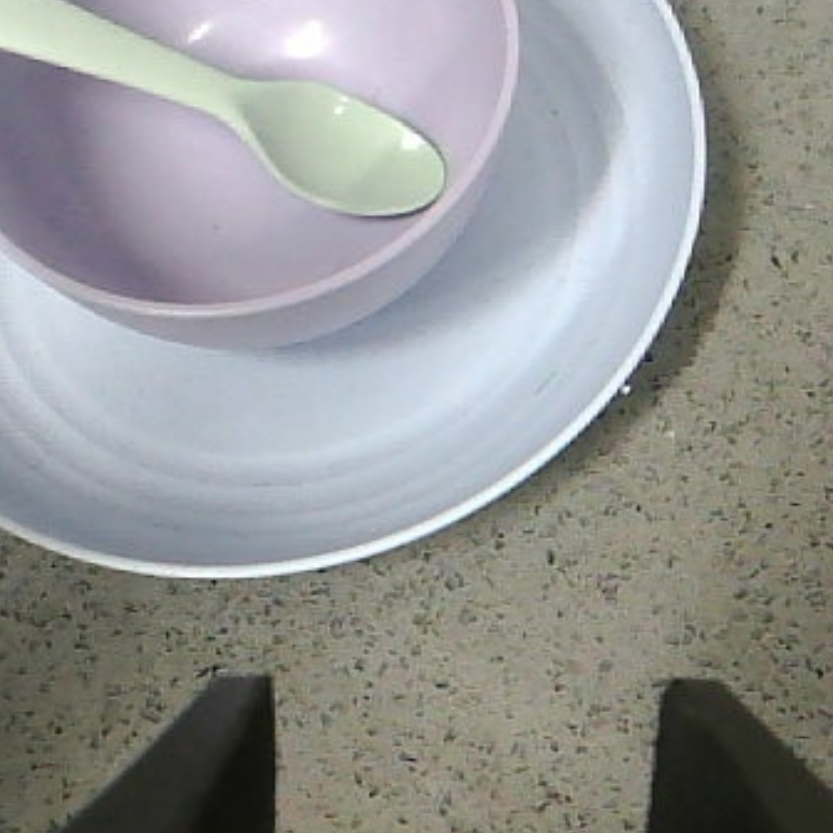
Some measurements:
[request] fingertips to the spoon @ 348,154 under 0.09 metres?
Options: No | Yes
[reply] No
